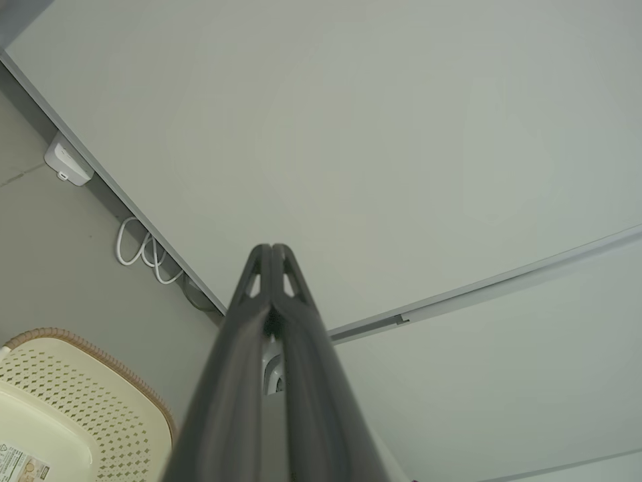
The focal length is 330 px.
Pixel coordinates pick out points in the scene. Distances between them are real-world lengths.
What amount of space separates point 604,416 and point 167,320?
5.062 feet

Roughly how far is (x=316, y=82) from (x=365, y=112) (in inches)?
4.23

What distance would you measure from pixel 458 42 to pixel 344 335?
755 millimetres

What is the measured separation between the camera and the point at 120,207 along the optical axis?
0.745 meters

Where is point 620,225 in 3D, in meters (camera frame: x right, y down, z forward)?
(0.674, -0.036, 0.800)

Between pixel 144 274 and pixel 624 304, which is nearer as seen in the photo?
pixel 144 274

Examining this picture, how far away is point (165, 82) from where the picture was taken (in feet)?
1.797

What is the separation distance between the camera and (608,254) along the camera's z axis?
0.840m

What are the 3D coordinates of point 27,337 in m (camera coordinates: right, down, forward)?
(-0.327, 0.109, 0.322)

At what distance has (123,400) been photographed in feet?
1.472

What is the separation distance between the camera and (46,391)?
416 mm

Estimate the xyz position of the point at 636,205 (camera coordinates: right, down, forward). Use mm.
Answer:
(690, -79, 773)

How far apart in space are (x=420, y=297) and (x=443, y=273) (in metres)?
0.092

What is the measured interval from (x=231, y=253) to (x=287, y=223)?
160 millimetres

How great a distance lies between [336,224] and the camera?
0.748 metres

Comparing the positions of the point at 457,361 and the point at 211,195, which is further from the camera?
the point at 457,361

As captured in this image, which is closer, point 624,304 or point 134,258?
point 134,258

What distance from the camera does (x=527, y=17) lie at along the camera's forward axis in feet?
1.810

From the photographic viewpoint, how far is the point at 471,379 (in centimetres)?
110.7

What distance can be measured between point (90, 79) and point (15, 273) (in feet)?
1.193

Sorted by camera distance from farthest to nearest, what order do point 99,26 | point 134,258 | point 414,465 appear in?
point 414,465 → point 134,258 → point 99,26

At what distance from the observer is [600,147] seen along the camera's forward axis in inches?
27.21

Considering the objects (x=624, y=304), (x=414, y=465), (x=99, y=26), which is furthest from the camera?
(x=414, y=465)
